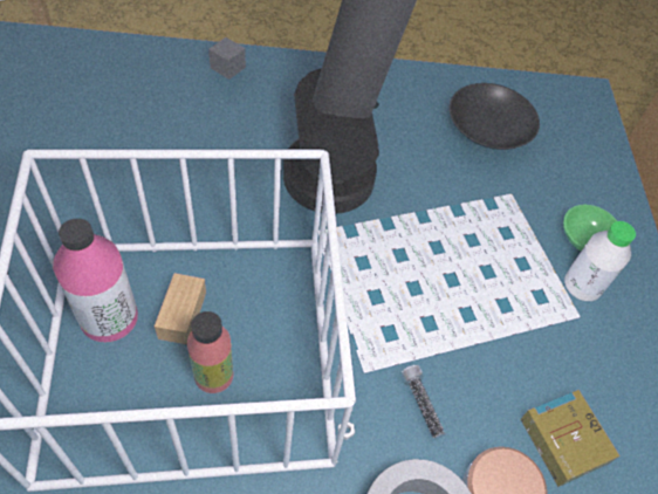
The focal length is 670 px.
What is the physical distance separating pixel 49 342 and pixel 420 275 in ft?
1.469

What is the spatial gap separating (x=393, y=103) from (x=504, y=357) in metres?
0.448

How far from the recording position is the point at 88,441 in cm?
71.2

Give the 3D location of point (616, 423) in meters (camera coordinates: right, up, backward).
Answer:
(0.339, -0.208, -0.767)

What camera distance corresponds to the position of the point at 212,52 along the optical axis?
3.353 feet

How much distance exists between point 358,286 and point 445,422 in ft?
0.658

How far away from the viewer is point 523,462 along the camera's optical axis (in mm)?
696

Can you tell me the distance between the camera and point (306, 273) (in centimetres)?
85.2

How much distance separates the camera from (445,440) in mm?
740

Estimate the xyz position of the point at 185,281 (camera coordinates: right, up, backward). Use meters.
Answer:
(-0.168, -0.041, -0.795)

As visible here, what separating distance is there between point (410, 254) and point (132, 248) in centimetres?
35.4

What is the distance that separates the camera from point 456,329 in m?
0.822

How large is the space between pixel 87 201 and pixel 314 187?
0.296 meters

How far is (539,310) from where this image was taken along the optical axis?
2.778ft

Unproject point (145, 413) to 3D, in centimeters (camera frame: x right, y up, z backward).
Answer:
(-14.8, -13.5, -54.9)

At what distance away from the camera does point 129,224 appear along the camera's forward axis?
2.867 feet

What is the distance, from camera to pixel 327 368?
2.408 feet
